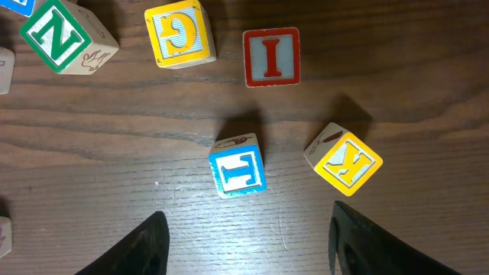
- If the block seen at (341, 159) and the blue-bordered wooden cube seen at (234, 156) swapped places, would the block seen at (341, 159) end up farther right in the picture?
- No.
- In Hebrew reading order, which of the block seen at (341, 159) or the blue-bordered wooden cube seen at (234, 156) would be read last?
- The blue-bordered wooden cube.
